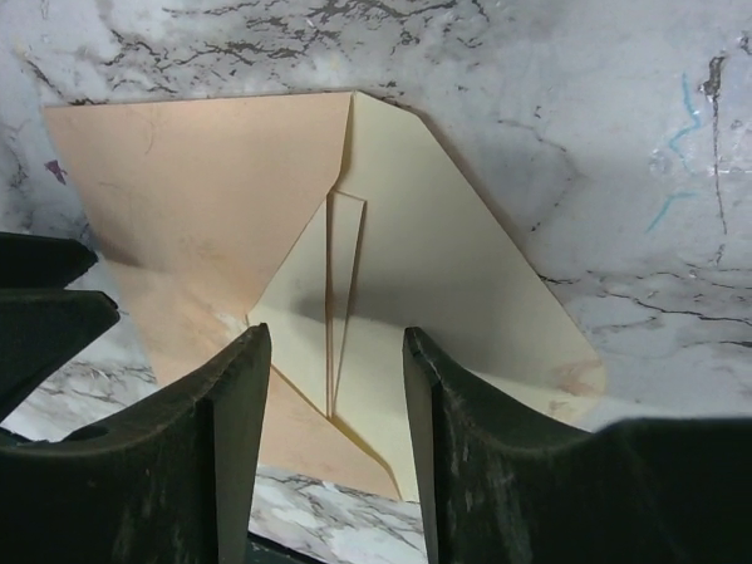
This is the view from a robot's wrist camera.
Laterally, the envelope lies away from the gripper tips by 0.005 meters to the left.
In the pointing direction, the distance still to close between the jaws and the envelope is 0.022 meters.
